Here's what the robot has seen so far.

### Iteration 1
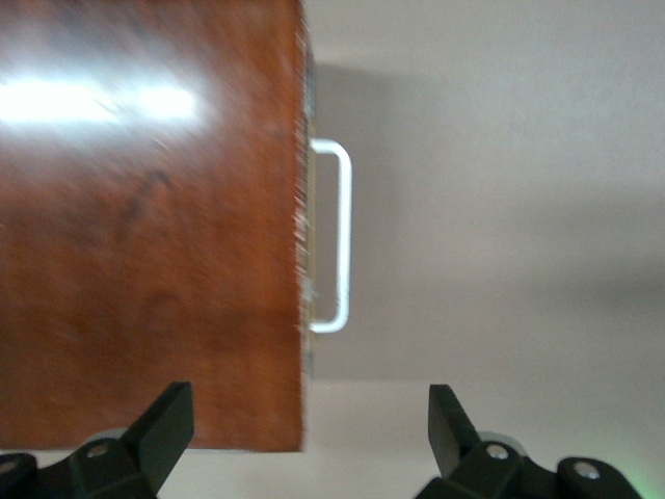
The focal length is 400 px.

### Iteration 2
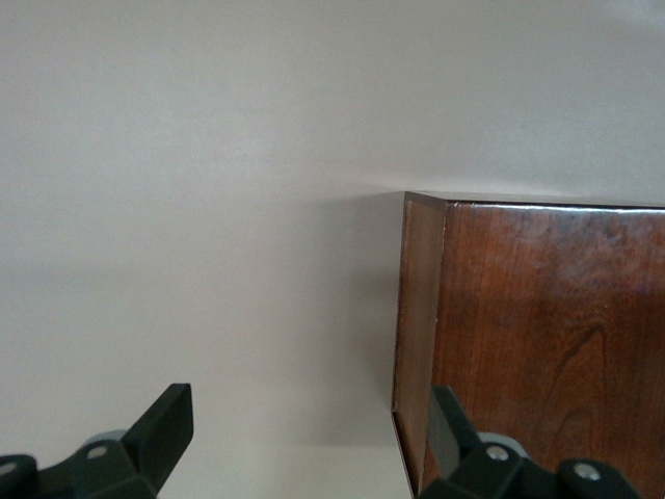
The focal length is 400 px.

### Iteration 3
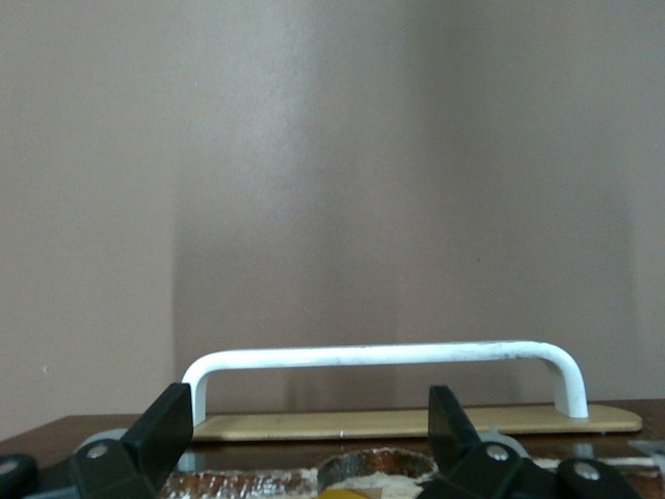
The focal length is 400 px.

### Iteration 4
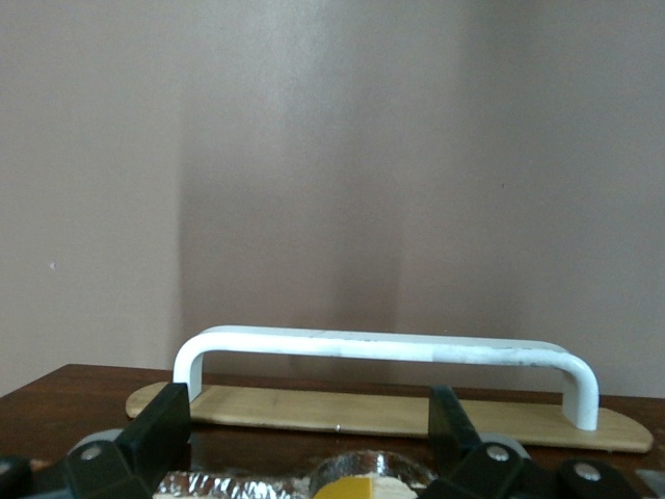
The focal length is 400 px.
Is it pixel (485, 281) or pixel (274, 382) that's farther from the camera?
Pixel (485, 281), by depth.
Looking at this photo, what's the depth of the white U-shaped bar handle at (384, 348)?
It's roughly 18.2 cm from the lens.
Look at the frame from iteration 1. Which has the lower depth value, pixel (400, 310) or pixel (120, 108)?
That's pixel (120, 108).
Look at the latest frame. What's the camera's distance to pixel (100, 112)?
Around 30.1 cm.
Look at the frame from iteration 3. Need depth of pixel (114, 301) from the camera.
Close to 32.0 cm.
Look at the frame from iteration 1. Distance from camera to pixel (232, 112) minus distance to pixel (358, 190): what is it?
Just about -22.3 cm.
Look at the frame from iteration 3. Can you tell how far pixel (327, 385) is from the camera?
Close to 31.0 cm.
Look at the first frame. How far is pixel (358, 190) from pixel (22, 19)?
~33.6 cm
